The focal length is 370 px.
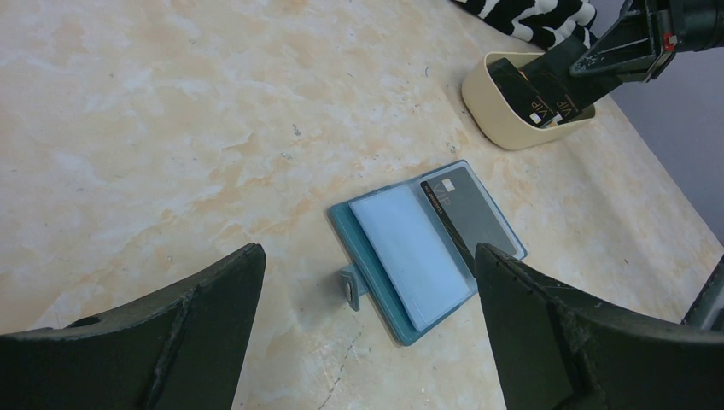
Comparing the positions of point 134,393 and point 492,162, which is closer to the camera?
point 134,393

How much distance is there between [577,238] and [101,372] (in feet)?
1.372

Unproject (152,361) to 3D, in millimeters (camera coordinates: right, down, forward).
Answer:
(-44, 32, 74)

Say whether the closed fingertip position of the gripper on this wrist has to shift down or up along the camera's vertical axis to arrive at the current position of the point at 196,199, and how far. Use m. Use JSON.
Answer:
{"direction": "up", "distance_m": 0.023}

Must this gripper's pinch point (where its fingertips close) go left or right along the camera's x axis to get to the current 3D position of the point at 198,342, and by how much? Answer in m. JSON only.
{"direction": "left", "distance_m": 0.043}

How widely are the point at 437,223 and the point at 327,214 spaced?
8.7cm

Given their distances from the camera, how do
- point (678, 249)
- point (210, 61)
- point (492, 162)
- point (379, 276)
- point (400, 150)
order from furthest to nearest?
point (678, 249) → point (492, 162) → point (400, 150) → point (210, 61) → point (379, 276)

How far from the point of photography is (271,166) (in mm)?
250

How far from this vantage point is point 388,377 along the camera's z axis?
0.732ft

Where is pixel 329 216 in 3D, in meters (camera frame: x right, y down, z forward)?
(-0.026, 0.008, 0.254)

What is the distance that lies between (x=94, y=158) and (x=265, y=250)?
0.106 metres

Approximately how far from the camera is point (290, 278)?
0.222 meters

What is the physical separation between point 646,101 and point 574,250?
1.495ft

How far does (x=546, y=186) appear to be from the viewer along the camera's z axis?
402 millimetres

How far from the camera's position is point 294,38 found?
0.317 meters

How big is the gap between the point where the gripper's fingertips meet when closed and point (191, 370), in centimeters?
7.6

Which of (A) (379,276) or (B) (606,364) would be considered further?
(A) (379,276)

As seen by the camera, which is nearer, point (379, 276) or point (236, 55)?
point (379, 276)

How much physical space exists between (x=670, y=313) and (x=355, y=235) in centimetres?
39.3

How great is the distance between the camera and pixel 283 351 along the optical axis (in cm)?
20.2

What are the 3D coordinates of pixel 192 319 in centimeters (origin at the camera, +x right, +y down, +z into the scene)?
(-4.3, 2.8, 9.0)

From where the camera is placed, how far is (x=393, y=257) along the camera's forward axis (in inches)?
9.76

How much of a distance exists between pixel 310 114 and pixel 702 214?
712 millimetres

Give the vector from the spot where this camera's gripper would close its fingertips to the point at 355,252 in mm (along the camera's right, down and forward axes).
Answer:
(-8, 12, 93)

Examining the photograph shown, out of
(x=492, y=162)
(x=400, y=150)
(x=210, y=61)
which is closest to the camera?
(x=210, y=61)

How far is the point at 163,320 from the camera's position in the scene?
0.078 m

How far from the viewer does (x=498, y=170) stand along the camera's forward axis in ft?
1.222
